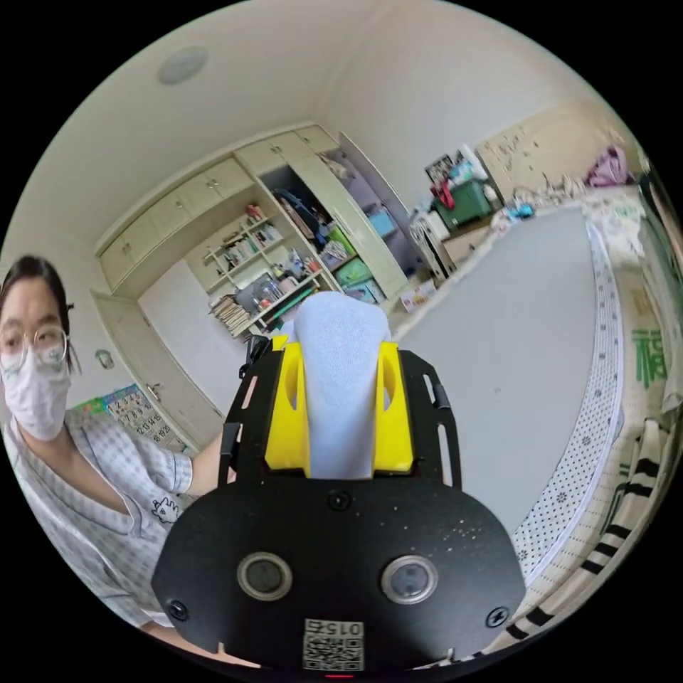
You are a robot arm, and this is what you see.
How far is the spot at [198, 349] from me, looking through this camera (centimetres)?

228.5 cm

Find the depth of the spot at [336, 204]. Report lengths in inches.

86.2 in

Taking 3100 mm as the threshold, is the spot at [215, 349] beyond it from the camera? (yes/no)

no

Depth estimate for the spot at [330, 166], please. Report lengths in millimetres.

2089 mm

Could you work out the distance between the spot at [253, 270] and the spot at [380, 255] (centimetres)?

171.4 cm

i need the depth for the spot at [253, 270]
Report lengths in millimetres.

2487 mm

